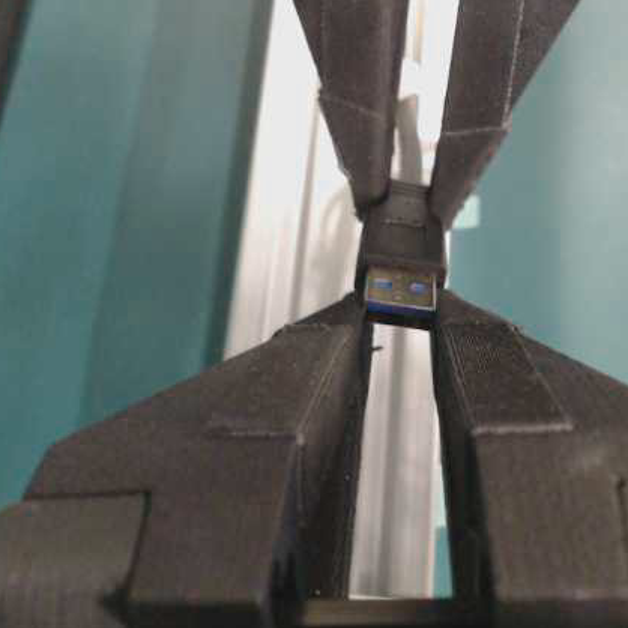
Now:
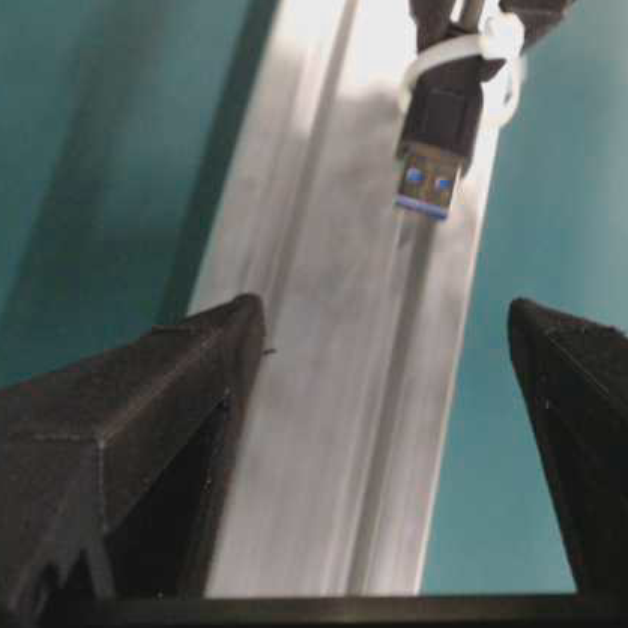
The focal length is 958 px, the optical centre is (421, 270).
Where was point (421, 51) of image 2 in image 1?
moved
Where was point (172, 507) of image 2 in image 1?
on the gripper
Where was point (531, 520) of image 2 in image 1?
out of view
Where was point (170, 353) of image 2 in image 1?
on the gripper
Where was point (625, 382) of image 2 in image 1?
on the gripper
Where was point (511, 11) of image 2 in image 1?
moved
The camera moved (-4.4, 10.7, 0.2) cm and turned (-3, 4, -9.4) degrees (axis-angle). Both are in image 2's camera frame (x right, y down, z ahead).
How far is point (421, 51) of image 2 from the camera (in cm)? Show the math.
Match in image 1: it moved, so can't triangulate
Depth: about 21.0 cm
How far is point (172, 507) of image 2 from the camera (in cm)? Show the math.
Match in image 1: it moves with the camera, so can't triangulate
Depth: about 12.5 cm
